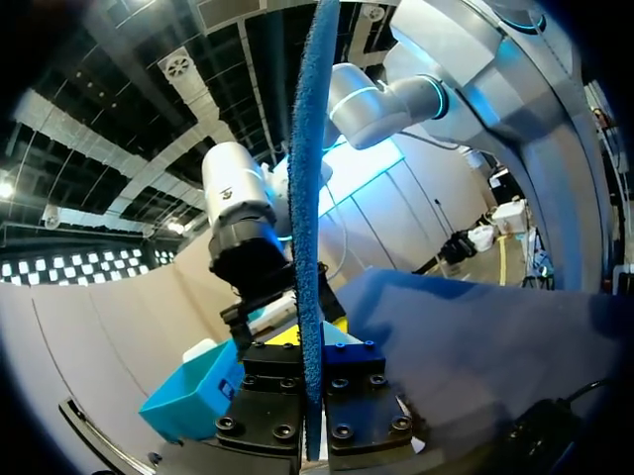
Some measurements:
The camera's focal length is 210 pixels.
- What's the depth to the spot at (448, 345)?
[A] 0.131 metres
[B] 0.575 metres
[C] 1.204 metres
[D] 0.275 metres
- D
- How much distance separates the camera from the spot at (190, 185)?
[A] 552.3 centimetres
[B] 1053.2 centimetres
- A
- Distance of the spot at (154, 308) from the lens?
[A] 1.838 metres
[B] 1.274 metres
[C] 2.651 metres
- A
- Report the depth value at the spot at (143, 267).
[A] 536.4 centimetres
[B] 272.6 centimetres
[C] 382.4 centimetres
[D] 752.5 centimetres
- A
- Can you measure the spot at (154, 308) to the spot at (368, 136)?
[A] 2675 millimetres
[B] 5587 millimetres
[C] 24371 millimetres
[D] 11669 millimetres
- A
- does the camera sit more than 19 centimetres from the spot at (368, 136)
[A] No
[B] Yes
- B
